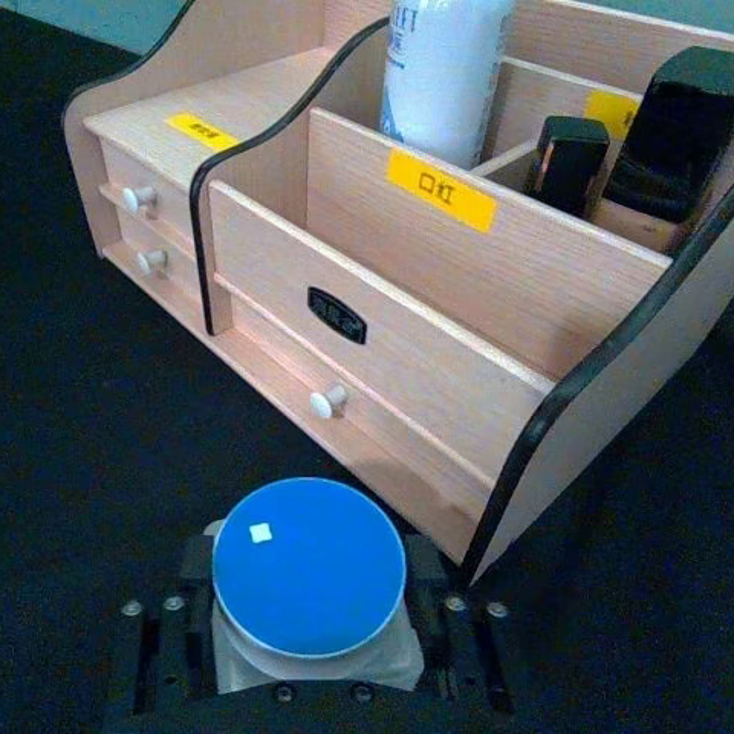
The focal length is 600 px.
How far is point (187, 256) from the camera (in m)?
0.298
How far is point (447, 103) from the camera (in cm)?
22.9
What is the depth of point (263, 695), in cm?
10.2
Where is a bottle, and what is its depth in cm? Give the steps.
Position in the image: (447, 45)
Edges: (387, 62), (494, 85)
Span in the image = √((494 - 387)² + (85 - 62)²) = 109 px
True span ≈ 4.2 cm
Distance = focal length × true span / span in the image = 600 × 4.2 / 109 = 23.1 cm
